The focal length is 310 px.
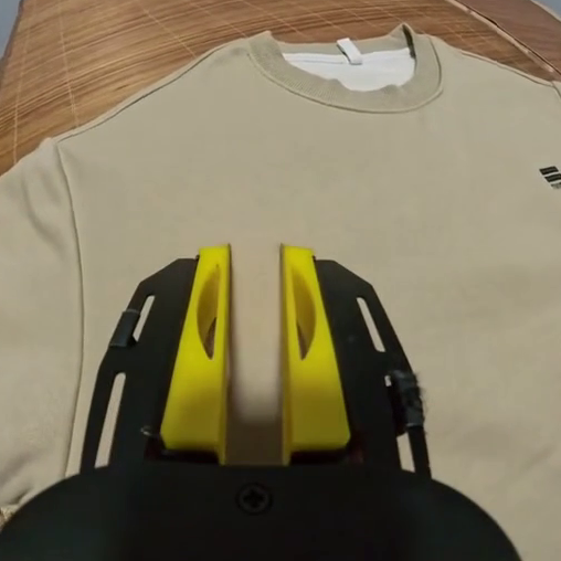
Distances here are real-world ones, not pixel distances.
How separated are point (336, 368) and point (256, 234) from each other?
4.85 inches

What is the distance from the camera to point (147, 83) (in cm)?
25.5

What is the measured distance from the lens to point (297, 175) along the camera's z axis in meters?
0.21

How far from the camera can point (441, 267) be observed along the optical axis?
190mm

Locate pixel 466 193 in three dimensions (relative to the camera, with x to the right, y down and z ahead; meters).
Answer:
(0.147, -0.065, 0.215)

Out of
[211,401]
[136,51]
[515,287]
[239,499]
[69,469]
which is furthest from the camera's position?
[136,51]

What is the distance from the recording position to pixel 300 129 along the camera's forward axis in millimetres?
227

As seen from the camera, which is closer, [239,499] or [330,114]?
[239,499]

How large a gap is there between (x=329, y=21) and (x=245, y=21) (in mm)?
113

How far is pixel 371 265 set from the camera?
0.19 metres

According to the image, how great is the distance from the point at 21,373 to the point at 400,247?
24.5 centimetres

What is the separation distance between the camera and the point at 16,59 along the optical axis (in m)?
0.30

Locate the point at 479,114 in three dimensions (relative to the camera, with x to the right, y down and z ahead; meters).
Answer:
(0.208, -0.164, 0.255)

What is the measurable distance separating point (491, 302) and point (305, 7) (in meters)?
0.45

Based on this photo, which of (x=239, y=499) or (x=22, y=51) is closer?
(x=239, y=499)

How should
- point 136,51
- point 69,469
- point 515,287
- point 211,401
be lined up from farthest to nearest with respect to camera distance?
point 136,51 → point 515,287 → point 69,469 → point 211,401

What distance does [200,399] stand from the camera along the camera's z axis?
7.1cm

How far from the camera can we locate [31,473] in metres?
0.12

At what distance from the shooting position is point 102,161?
0.20 metres

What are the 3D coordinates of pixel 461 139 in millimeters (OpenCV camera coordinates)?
(165, -123, 238)

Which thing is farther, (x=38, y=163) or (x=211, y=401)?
(x=38, y=163)

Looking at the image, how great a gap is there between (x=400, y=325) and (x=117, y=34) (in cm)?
48.9

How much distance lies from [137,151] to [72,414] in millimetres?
186
